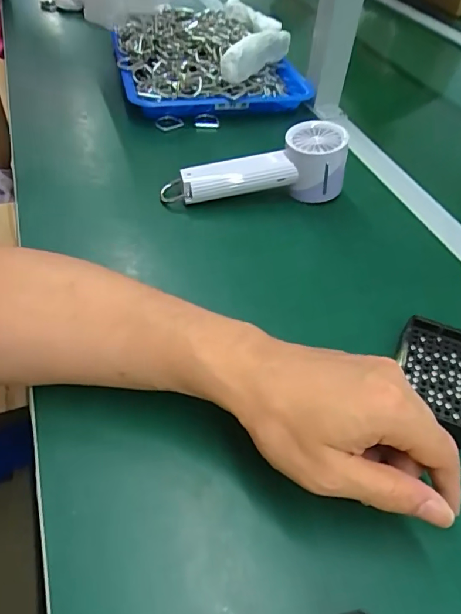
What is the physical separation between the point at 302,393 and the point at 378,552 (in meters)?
0.11

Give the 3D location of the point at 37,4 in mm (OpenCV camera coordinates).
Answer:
(-376, -590, 902)

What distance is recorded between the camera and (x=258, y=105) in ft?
1.99

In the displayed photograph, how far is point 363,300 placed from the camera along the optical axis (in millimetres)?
529

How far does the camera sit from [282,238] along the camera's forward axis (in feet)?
1.66

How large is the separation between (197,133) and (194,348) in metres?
0.40

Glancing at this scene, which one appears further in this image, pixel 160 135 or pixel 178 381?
pixel 160 135

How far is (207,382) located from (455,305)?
0.36 m

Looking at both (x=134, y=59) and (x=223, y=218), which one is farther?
(x=134, y=59)

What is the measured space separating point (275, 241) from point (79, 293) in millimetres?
265

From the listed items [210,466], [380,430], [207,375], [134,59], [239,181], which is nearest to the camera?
[380,430]

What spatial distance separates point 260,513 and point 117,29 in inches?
28.72

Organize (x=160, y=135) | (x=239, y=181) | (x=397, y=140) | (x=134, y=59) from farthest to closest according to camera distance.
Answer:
(x=397, y=140) > (x=134, y=59) > (x=160, y=135) > (x=239, y=181)

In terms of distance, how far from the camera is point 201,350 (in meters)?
0.26

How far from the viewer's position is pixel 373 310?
20.99 inches

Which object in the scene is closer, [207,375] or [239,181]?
[207,375]

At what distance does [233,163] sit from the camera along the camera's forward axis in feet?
1.58

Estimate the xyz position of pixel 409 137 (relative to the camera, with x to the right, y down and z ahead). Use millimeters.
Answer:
(471, -448, 1220)

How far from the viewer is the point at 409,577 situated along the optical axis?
26.2 centimetres

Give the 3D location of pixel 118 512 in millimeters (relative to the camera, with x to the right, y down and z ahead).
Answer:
(-65, 119, 268)

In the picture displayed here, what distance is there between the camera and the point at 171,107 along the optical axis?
585mm

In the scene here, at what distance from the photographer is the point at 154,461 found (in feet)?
0.94

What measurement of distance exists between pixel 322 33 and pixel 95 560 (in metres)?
0.62
